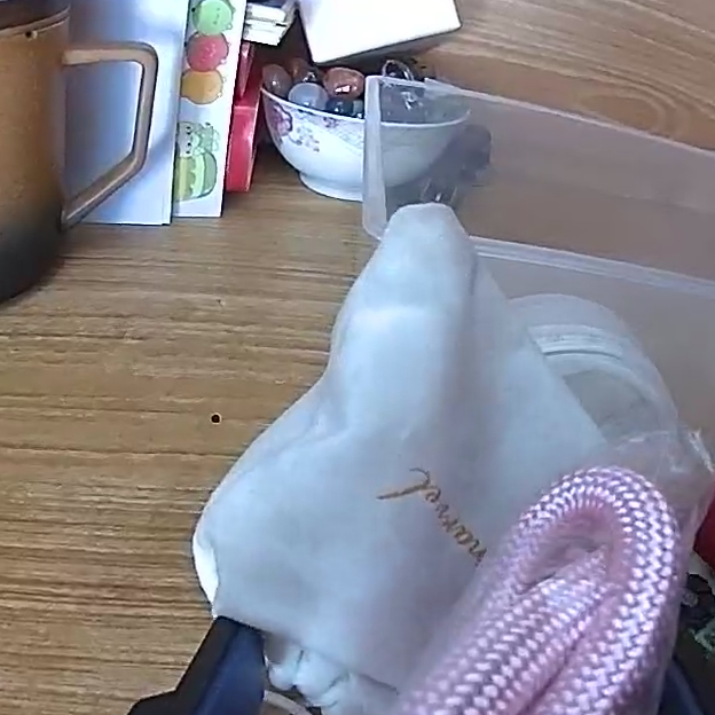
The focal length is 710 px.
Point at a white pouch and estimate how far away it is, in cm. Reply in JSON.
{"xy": [352, 521], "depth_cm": 11.1}
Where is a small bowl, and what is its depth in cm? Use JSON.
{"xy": [321, 144], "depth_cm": 29.9}
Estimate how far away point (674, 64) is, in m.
0.39
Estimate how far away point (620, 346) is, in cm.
16.8
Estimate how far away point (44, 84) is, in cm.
18.3
